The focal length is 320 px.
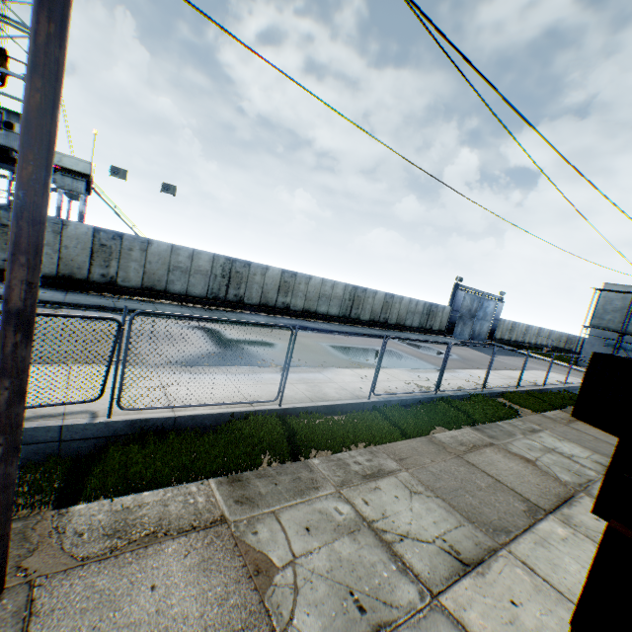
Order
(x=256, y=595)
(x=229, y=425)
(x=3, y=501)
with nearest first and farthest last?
(x=3, y=501) → (x=256, y=595) → (x=229, y=425)

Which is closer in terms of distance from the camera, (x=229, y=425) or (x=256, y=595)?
(x=256, y=595)

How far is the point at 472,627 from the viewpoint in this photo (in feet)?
12.0

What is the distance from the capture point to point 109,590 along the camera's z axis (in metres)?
3.20

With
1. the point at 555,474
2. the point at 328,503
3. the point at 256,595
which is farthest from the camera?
the point at 555,474

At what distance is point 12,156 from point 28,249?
21.6 metres

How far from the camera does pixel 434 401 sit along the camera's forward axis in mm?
11945

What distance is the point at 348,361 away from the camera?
15.3 meters

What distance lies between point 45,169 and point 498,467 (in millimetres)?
9667

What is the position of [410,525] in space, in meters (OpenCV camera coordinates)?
(1.51, 3.36, 5.06)

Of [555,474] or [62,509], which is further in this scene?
[555,474]

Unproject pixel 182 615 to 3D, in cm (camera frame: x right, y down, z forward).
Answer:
(-132, 296, 312)

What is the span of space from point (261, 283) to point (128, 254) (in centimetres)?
800

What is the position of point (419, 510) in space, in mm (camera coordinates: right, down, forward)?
(1792, 3370, 5488)

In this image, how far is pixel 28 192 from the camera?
2404 mm

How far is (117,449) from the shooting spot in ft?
17.9

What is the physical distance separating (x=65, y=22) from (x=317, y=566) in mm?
5881

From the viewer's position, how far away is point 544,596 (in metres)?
4.31

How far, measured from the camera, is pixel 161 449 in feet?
19.0

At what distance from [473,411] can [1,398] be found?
12637 mm

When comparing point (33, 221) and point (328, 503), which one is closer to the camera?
point (33, 221)

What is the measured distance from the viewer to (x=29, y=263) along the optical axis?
2.50 metres

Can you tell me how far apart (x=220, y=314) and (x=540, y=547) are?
55.4 feet
